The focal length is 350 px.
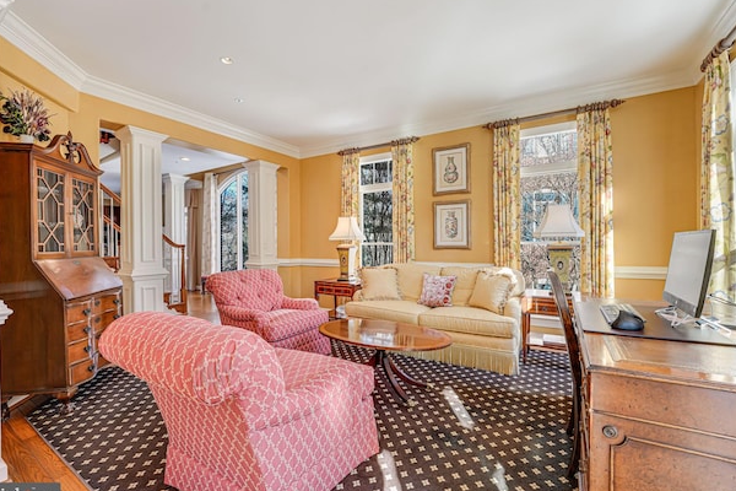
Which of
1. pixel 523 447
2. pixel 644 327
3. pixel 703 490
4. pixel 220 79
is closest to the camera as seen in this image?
pixel 703 490

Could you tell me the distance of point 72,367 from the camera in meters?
2.61

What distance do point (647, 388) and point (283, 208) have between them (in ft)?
18.7

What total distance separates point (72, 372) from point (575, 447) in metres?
3.37

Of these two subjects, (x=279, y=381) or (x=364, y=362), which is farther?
(x=364, y=362)

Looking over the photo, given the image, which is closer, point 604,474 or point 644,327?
point 604,474

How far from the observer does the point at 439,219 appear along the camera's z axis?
4.93 meters

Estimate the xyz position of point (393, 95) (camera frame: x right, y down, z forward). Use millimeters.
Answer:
(288, -1732, 4071)

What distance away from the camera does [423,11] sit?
259 cm

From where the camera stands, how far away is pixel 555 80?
12.1ft

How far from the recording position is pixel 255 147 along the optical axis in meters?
5.57

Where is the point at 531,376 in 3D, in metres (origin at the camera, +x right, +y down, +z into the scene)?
(1.48, 1.18, 3.16)

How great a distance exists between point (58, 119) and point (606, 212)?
5.55 m

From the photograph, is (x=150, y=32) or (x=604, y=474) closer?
(x=604, y=474)

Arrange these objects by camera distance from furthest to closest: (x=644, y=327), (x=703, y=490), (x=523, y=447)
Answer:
(x=523, y=447) → (x=644, y=327) → (x=703, y=490)

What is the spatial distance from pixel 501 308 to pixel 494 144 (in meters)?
2.11

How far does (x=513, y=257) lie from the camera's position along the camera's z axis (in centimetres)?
428

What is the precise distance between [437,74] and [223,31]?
6.53ft

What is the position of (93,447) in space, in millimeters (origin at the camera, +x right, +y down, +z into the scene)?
(-1636, 1204, 2084)

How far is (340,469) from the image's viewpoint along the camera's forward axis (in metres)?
1.74

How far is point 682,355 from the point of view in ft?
3.95

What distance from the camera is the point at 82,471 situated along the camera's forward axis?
1.86m

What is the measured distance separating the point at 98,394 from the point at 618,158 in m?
5.41
